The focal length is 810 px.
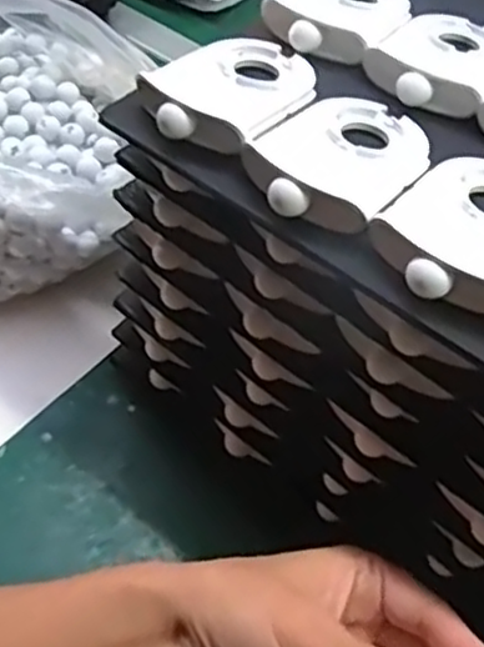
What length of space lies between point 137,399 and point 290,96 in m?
0.21

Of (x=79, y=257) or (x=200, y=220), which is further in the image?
(x=79, y=257)

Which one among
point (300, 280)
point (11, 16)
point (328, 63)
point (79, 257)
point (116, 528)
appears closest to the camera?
point (300, 280)

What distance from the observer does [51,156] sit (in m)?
0.51

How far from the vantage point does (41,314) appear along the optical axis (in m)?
0.51

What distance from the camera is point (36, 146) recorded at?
507mm

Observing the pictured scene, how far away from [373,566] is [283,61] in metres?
0.23

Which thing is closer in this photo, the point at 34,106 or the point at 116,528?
the point at 116,528

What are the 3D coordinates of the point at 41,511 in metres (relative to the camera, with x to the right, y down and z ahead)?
(-0.104, 0.097, 0.429)

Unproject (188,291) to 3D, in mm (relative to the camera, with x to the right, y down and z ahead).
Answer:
(-26, -16, 397)

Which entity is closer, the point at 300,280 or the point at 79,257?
the point at 300,280

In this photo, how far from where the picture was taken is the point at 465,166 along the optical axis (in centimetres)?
33.3

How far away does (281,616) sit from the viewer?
0.32 meters

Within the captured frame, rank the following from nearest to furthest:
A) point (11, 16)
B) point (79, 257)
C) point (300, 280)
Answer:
point (300, 280) < point (79, 257) < point (11, 16)

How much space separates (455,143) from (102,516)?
0.845ft

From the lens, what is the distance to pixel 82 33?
52.1 cm

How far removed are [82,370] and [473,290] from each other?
271 millimetres

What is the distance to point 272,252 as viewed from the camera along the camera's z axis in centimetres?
32.6

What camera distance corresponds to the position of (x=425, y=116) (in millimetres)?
356

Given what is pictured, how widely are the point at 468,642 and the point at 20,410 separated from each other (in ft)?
0.88

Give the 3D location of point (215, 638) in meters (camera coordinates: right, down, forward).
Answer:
(-0.011, 0.122, 0.327)

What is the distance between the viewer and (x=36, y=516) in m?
0.43
